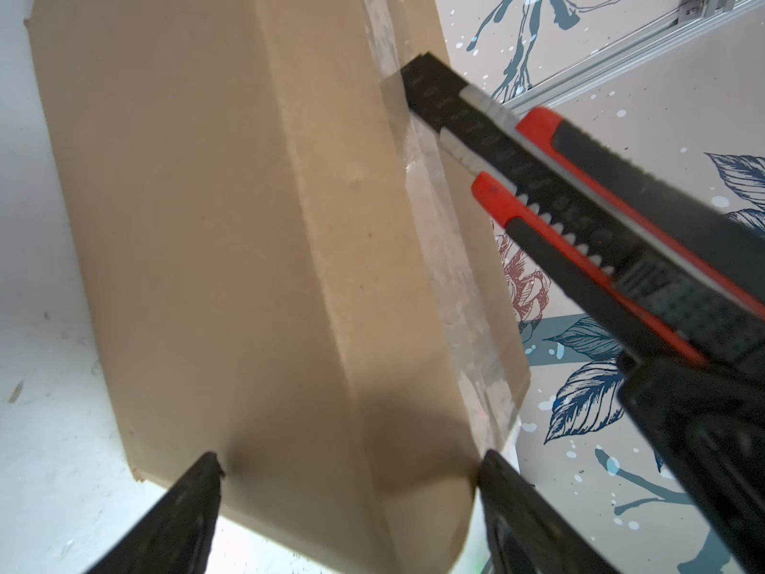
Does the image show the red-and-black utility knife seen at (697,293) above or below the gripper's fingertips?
In the image, the red-and-black utility knife seen at (697,293) is above the gripper's fingertips.
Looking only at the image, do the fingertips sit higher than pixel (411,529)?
Yes.
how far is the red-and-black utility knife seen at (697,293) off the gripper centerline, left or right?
It comes to 82 millimetres to the right.
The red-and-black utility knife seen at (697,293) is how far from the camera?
74 millimetres from the camera.
